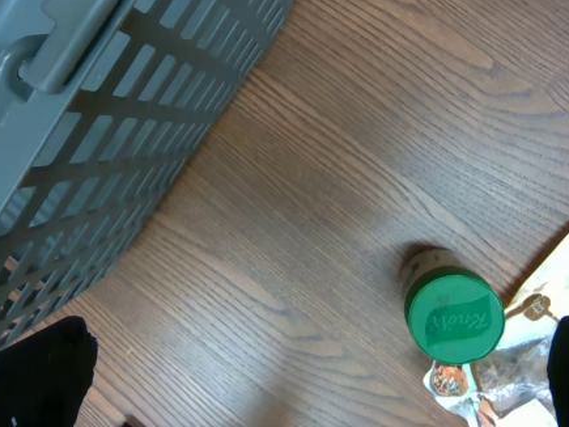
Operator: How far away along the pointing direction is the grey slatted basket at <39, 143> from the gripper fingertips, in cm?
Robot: Around 6.4 cm to go.
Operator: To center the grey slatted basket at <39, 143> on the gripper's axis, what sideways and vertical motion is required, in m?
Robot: Shift 0.088 m to the left and 0.024 m up.
